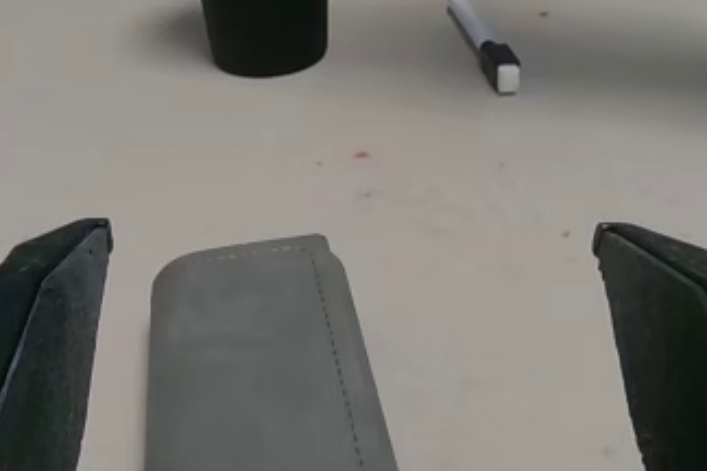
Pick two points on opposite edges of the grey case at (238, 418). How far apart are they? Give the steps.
Real size ≈ 5.7 cm
Edges: (147, 415), (384, 424)
Apparent size = sqrt((384 - 147)^2 + (424 - 415)^2) = 237 px
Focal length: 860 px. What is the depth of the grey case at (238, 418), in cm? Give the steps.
Distance = focal length * real size / apparent size = 860 * 5.7 / 237 = 20.7 cm
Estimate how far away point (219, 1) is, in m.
0.402
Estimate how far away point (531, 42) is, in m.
0.425
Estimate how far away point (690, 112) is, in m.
0.353
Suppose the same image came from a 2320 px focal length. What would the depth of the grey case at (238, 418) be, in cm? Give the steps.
Distance = focal length * real size / apparent size = 2320 * 5.7 / 237 = 55.8 cm
